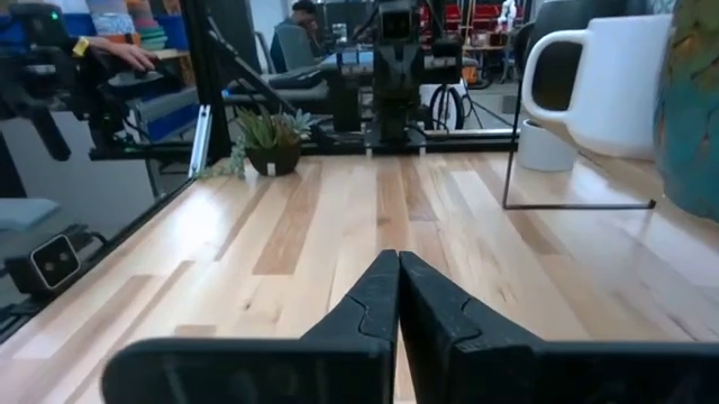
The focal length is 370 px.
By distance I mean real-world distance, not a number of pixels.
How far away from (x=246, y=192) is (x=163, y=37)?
2.977 m

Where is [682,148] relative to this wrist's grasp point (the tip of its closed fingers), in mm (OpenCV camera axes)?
(139, -46, 61)

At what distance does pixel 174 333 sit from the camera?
32.5 cm

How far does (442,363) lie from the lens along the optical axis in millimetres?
64

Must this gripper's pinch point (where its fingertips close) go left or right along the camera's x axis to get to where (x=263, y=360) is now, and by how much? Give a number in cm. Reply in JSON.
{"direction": "left", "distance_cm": 2.0}

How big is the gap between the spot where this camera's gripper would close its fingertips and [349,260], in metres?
0.320

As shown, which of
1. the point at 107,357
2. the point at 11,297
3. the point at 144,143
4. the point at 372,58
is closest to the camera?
the point at 107,357

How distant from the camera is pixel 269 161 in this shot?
673mm

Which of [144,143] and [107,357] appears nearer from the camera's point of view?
[107,357]

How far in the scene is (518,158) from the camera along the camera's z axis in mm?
710

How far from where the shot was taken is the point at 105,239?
46.2 centimetres

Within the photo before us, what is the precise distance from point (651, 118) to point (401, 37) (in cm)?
37.9

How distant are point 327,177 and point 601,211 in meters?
0.441

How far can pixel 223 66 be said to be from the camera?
74.1 centimetres

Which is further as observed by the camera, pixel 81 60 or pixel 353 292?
pixel 81 60

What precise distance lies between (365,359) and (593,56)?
1.011ft

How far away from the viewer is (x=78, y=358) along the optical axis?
0.990 ft

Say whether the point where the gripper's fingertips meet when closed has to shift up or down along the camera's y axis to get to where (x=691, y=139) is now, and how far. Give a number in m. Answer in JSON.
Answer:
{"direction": "up", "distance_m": 0.049}

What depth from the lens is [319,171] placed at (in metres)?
0.708

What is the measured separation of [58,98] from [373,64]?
2.139 ft

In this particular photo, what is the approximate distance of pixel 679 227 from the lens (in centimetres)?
47.1

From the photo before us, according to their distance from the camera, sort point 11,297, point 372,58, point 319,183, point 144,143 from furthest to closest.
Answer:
point 144,143, point 319,183, point 372,58, point 11,297

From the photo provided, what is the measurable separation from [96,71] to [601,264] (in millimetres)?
962

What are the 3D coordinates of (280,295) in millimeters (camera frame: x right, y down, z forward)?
(-87, 91, 370)

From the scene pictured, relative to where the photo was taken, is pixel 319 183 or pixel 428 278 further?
pixel 319 183

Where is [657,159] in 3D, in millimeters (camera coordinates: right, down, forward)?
(158, -25, 195)

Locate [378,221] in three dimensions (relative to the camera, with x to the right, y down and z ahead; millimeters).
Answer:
(17, 22, 510)
